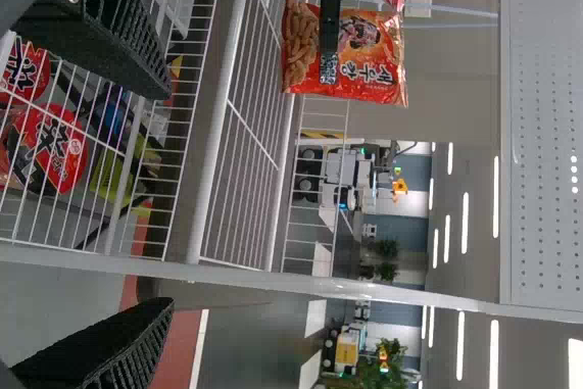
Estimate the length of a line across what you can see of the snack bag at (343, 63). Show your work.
Real span ≈ 14.4 cm
Endpoints: (340, 97), (350, 9)
Apparent span = sqrt((350 - 340)^2 + (97 - 9)^2) = 89 px
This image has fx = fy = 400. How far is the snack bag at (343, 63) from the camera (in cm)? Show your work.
Distance = focal length * real span / apparent span = 400 * 14.4 / 89 = 64.7 cm
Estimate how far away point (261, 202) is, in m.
0.588
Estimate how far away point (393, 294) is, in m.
0.388
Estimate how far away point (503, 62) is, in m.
0.654
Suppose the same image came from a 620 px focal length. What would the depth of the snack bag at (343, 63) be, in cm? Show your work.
Distance = focal length * real span / apparent span = 620 * 14.4 / 89 = 100.3 cm
